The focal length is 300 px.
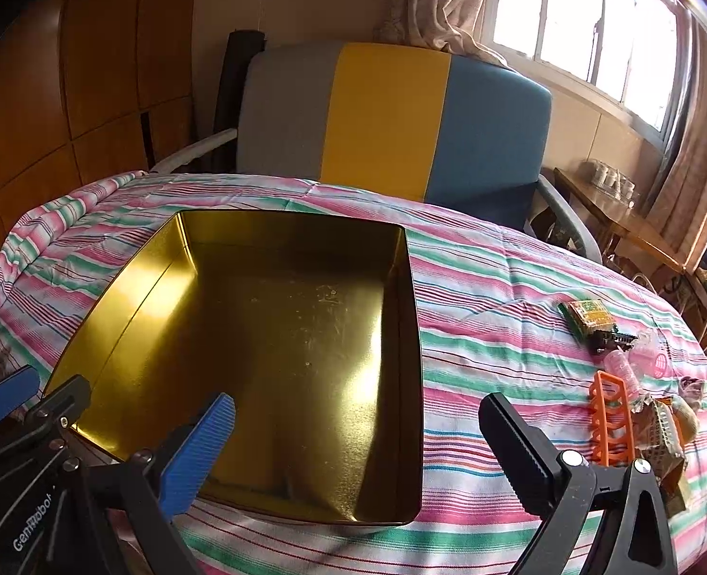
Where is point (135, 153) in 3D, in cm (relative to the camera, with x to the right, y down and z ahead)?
(-95.1, -60.8, 92.6)

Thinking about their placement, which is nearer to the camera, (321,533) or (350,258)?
(321,533)

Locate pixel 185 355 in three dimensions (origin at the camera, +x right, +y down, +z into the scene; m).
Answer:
(-0.144, 0.056, 0.217)

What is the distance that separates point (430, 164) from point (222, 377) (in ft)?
2.904

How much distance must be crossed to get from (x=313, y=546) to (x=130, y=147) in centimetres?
143.3

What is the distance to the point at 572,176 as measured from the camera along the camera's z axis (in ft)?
3.042

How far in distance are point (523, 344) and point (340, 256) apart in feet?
0.721

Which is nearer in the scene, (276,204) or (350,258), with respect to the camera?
(350,258)

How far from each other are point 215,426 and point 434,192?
95.6cm

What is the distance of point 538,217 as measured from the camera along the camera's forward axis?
3.652 feet

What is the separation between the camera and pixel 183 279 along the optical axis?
0.287 meters

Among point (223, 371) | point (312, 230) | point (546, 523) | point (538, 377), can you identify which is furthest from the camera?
point (312, 230)

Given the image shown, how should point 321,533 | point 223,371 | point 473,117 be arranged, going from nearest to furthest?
point 321,533 < point 223,371 < point 473,117

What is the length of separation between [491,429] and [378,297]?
203 mm

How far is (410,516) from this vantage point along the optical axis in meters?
0.111

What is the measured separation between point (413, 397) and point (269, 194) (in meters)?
0.389

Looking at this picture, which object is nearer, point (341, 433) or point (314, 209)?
point (341, 433)

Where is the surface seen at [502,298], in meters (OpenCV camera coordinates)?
(0.174, 0.011, 0.313)

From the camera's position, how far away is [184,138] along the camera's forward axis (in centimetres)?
119.9

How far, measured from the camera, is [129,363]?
20.1 cm

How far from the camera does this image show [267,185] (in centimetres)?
47.4

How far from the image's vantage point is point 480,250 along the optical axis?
0.381 meters

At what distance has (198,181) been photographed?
1.654ft
